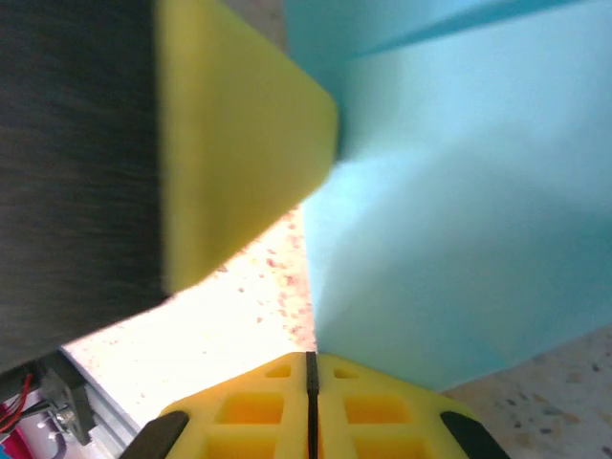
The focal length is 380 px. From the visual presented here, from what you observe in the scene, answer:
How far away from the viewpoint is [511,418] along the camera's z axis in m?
0.069

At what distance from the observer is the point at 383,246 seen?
0.242 feet

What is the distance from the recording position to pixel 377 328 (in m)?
0.080

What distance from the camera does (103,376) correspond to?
0.221 meters

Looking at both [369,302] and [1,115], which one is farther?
[369,302]

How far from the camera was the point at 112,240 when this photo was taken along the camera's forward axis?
41mm

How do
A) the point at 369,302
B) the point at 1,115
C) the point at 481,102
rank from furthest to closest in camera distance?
the point at 369,302 > the point at 481,102 > the point at 1,115

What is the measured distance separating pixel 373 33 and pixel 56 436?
404 millimetres

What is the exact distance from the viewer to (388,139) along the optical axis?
6.6 cm

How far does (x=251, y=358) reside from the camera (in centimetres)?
11.6

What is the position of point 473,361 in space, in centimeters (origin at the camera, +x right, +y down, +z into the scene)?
(3.1, 2.4, 6.9)

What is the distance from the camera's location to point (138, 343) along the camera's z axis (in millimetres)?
170

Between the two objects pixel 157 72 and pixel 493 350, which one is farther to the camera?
pixel 493 350

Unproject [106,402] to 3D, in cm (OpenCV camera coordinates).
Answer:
(-12.8, 10.7, 23.5)

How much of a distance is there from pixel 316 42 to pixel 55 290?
0.190 ft

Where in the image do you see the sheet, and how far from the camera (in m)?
(449, 211), 0.064 m

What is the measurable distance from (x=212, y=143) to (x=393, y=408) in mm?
57

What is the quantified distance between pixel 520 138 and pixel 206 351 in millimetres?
117
